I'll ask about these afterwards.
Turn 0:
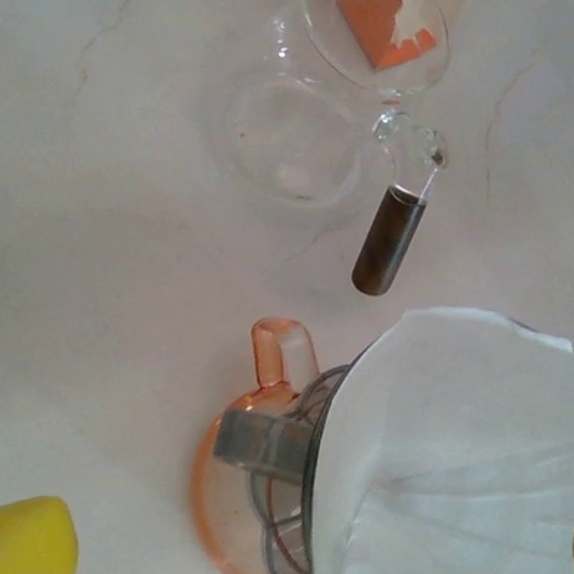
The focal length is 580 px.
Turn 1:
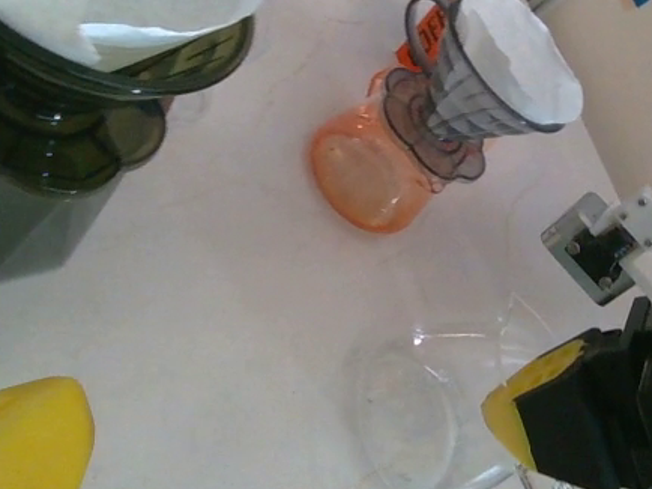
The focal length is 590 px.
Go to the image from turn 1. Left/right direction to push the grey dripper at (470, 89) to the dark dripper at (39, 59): left.
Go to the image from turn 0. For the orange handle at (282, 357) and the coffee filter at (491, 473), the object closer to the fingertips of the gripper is the coffee filter.
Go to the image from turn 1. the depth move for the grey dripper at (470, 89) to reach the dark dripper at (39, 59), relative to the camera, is closer
